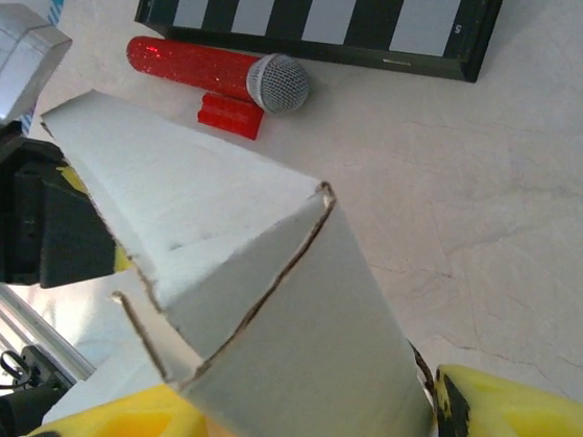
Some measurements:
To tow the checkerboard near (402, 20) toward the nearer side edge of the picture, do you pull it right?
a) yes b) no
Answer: a)
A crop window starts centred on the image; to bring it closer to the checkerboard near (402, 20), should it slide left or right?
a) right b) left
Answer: a)
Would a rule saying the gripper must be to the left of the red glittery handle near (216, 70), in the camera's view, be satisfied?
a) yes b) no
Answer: b)
